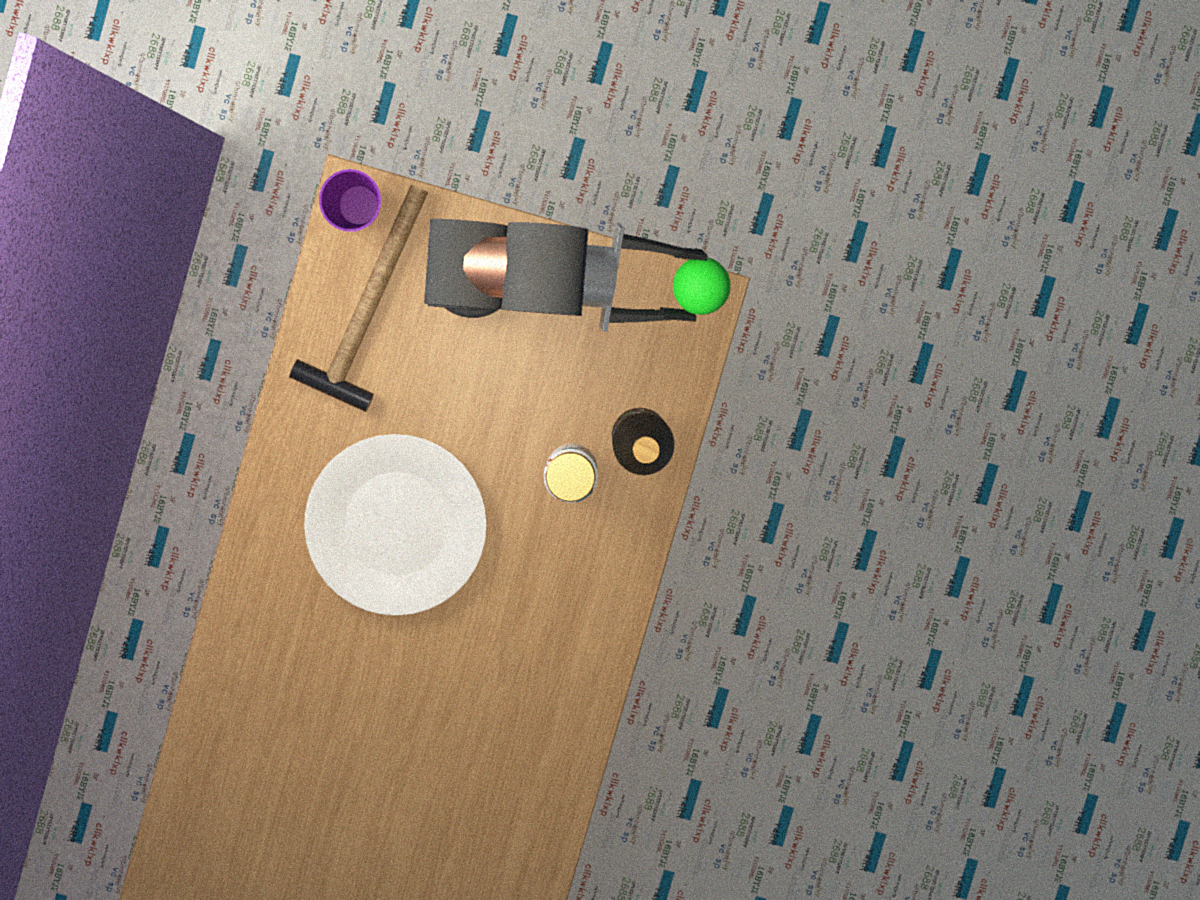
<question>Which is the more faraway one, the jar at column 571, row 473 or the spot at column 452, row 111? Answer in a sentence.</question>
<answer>From the camera's viewpoint, the farther of the jar at column 571, row 473 and the spot at column 452, row 111 is the spot at column 452, row 111.</answer>
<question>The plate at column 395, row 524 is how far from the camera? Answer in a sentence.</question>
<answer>From where the picture was taken, the plate at column 395, row 524 is about 2.5 m away.</answer>
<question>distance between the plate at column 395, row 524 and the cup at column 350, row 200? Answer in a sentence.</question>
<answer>The real-world distance between the plate at column 395, row 524 and the cup at column 350, row 200 is approximately 0.4 m.</answer>
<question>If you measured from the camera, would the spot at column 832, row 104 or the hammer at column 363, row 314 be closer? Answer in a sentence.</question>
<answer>In the depth comparison of the spot at column 832, row 104 and the hammer at column 363, row 314, the closer one is the hammer at column 363, row 314.</answer>
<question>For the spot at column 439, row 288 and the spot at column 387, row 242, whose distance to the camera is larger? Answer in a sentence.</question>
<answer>Seen from the camera, of the spot at column 439, row 288 and the spot at column 387, row 242 the further one is the spot at column 387, row 242.</answer>
